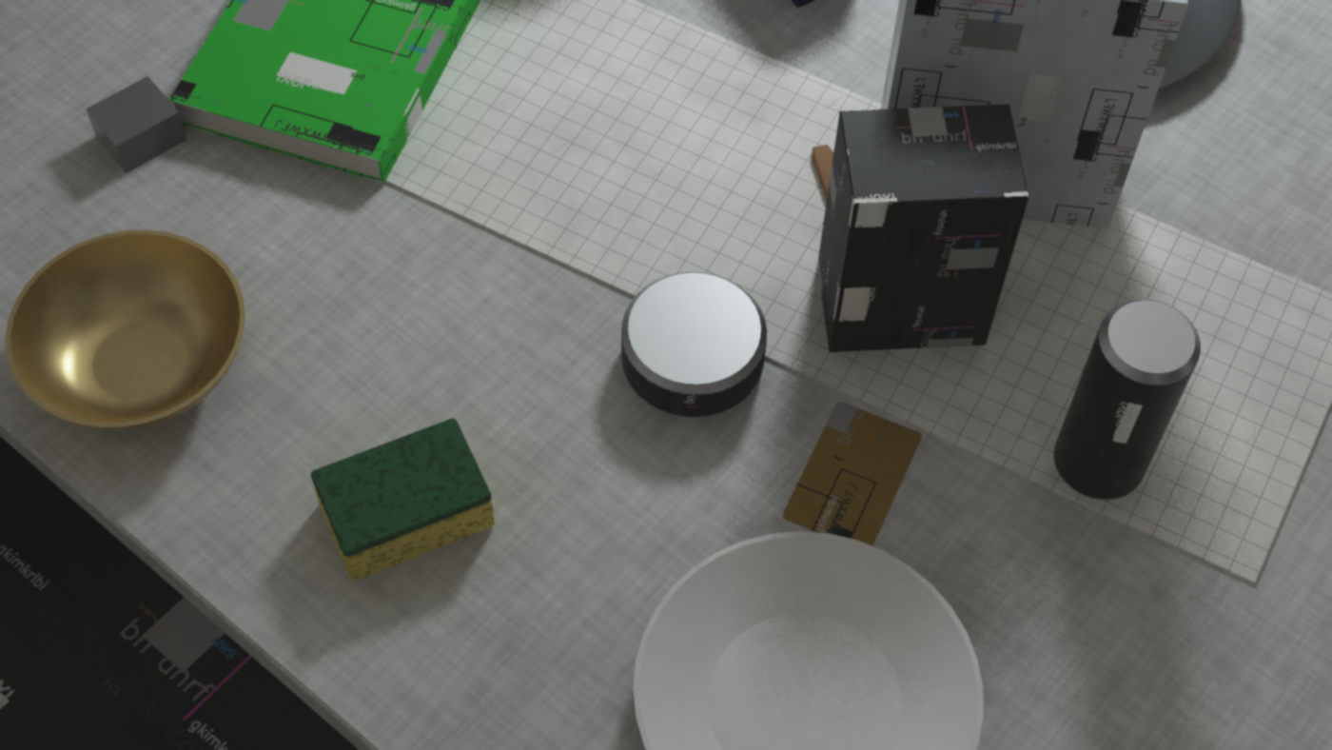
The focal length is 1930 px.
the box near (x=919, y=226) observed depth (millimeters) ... 1050
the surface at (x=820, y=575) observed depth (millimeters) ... 1064
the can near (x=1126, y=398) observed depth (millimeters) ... 1010
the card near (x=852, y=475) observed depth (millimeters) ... 1112
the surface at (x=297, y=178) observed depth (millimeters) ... 1219
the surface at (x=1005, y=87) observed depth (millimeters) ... 1107
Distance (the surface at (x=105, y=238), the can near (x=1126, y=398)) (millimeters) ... 594
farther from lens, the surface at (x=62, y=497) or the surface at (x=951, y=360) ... surface at (x=62, y=497)
